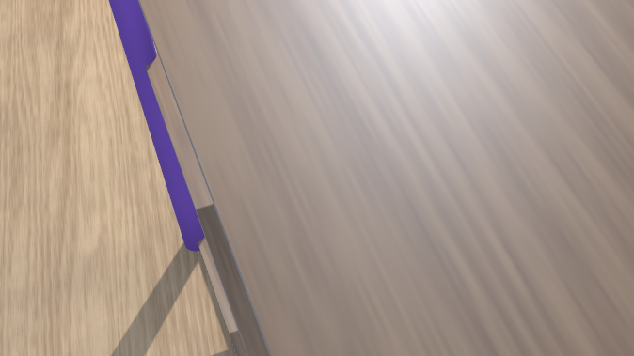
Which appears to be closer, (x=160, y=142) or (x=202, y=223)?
(x=202, y=223)

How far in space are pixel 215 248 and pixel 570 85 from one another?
7.92 inches

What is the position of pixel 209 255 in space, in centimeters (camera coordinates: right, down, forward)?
(-6.2, 4.5, 66.3)

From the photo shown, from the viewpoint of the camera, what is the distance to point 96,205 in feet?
2.33

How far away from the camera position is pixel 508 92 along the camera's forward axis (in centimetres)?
33.3

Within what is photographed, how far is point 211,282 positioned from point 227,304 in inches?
0.93

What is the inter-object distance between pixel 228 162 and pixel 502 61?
0.288ft

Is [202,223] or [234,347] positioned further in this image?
[234,347]

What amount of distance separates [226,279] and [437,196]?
183 millimetres

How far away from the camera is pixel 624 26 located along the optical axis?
347mm

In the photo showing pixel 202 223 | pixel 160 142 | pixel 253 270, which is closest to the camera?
pixel 253 270

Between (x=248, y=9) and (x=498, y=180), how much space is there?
10.9 centimetres

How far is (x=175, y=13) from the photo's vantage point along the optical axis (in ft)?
1.23

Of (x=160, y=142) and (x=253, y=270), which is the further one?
(x=160, y=142)

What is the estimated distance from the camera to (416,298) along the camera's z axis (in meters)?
0.29

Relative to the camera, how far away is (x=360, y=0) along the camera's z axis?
36.9 cm

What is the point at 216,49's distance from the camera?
36.1 centimetres

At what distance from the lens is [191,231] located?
66.4cm

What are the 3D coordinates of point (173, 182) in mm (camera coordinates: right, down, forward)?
(-79, 3, 634)

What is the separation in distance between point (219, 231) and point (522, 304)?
0.755ft

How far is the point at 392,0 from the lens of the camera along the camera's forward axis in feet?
1.21

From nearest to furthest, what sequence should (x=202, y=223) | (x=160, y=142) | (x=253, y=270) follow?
(x=253, y=270)
(x=202, y=223)
(x=160, y=142)

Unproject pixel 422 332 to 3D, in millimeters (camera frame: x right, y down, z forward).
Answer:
(26, 38, 279)
